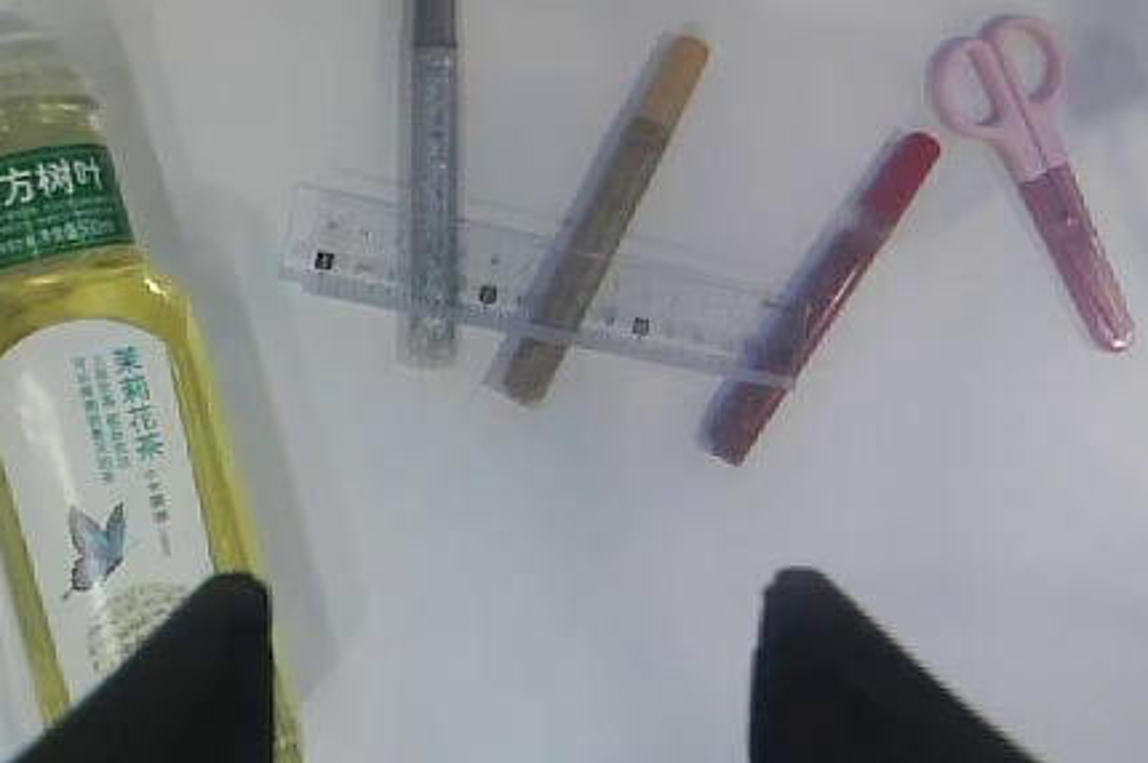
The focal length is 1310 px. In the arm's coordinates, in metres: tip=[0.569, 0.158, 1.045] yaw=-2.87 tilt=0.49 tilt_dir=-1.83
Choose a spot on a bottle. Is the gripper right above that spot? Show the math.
Bottle: at (92, 406)
Where the gripper would land: (260, 464)
Gap right in the picture ≈ -0.046 m
Gap up in the picture ≈ 0.019 m
Picture right, in the arm's axes = (cos(yaw), sin(yaw)) = (cos(-2.87), sin(-2.87)) = (-0.963, -0.268)
Picture up, in the arm's axes = (-sin(yaw), cos(yaw)) = (0.268, -0.963)
Move = gap right × picture right + gap up × picture up = -0.046 × (-0.963, -0.268) + 0.019 × (0.268, -0.963) = (0.049, -0.006) m
Target = tip + move = (0.569, 0.158) + (0.049, -0.006) = (0.618, 0.152) m
Distance to move = √(0.049² + (-0.006)²) = 0.049 m
Lined up (within 0.02 m)? 0.049 ≥ 0.02, so no
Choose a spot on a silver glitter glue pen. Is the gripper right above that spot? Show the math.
Silver glitter glue pen: at (433, 153)
Where the gripper would land: (260, 464)
Gap right in the picture ≈ 0.050 m
Gap up in the picture ≈ 0.094 m
Picture right, in the arm's axes = (cos(yaw), sin(yaw)) = (cos(-2.87), sin(-2.87)) = (-0.963, -0.268)
Picture up, in the arm's axes = (-sin(yaw), cos(yaw)) = (0.268, -0.963)
Move = gap right × picture right + gap up × picture up = 0.050 × (-0.963, -0.268) + 0.094 × (0.268, -0.963) = (-0.023, -0.104) m
Target = tip + move = (0.569, 0.158) + (-0.023, -0.104) = (0.546, 0.054) m
Distance to move = √((-0.023)² + (-0.104)²) = 0.107 m
Lined up (within 0.02 m)? 0.107 ≥ 0.02, so no
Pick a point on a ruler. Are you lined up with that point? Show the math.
Ruler: at (660, 313)
Where the gripper would land: (260, 464)
Gap right in the picture ≈ 0.124 m
Gap up in the picture ≈ 0.047 m
Picture right, in the arm's axes = (cos(yaw), sin(yaw)) = (cos(-2.87), sin(-2.87)) = (-0.963, -0.268)
Picture up, in the arm's axes = (-sin(yaw), cos(yaw)) = (0.268, -0.963)
Move = gap right × picture right + gap up × picture up = 0.124 × (-0.963, -0.268) + 0.047 × (0.268, -0.963) = (-0.107, -0.078) m
Target = tip + move = (0.569, 0.158) + (-0.107, -0.078) = (0.462, 0.080) m
Distance to move = √((-0.107)² + (-0.078)²) = 0.132 m
Lined up (within 0.02 m)? 0.132 ≥ 0.02, so no
